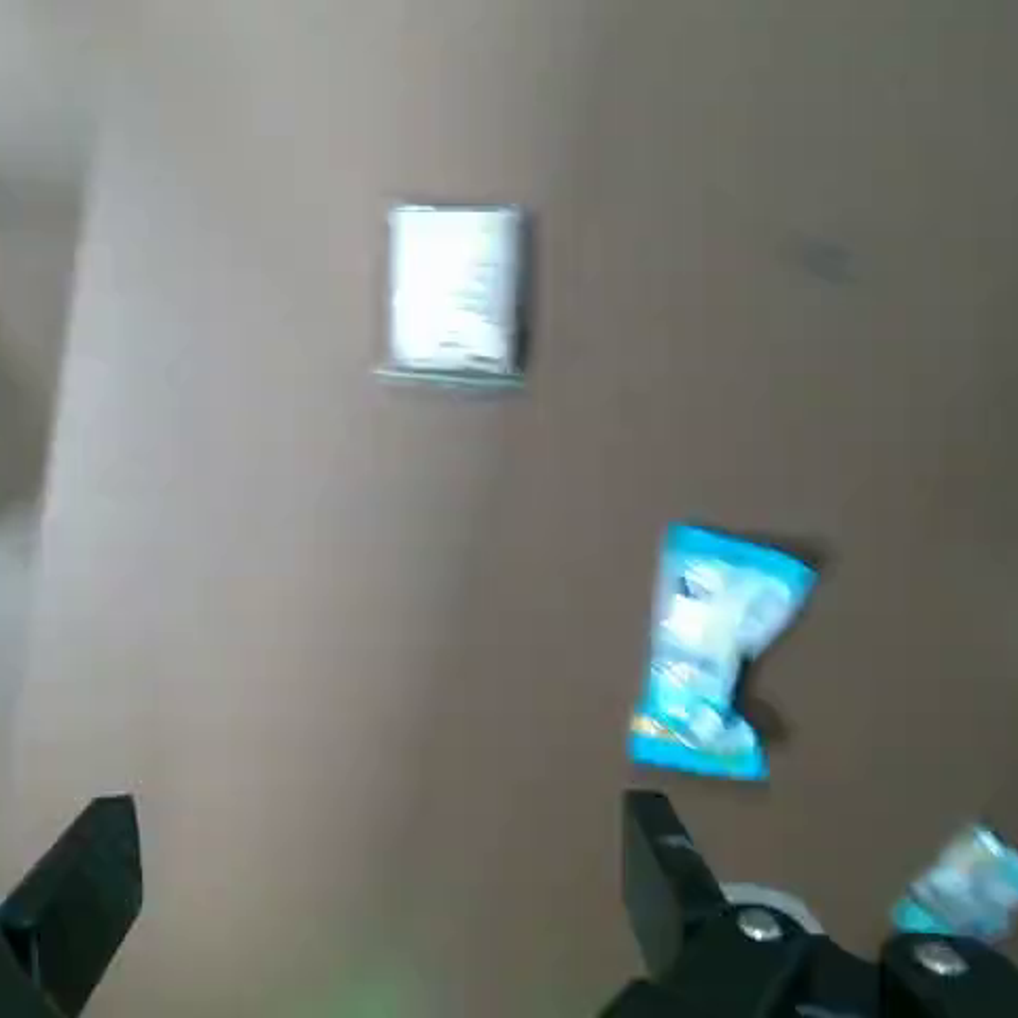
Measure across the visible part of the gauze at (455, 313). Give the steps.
Real size ≈ 10.7 cm
Endpoints: (453, 377), (461, 203)
Size in the image = √((461 − 453)² + (377 − 203)²) = 174 px
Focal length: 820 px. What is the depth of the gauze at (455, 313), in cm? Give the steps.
Distance = focal length × real size / size in the image = 820 × 10.7 / 174 = 50.4 cm
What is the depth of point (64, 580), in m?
0.594
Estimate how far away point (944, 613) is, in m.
0.567
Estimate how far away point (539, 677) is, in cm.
59.3
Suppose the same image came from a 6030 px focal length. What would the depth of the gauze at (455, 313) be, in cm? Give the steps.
Distance = focal length × real size / size in the image = 6030 × 10.7 / 174 = 370.8 cm
